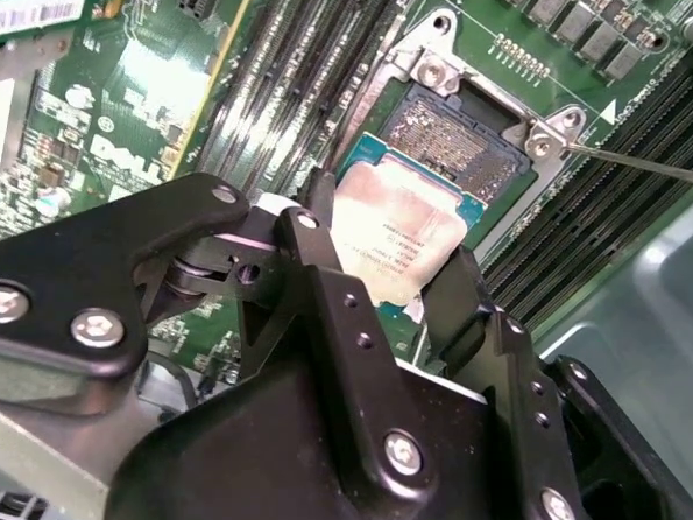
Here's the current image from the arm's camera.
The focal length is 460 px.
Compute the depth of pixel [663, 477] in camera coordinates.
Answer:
Its depth is about 8.7 cm.
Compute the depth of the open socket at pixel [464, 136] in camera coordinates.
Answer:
Its depth is about 16.0 cm.
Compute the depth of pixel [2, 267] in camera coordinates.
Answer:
Its depth is about 6.2 cm.
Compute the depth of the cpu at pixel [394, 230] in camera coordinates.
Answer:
Its depth is about 14.3 cm.
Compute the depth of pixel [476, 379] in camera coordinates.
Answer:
Its depth is about 10.5 cm.
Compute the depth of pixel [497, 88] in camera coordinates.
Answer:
Its depth is about 15.3 cm.
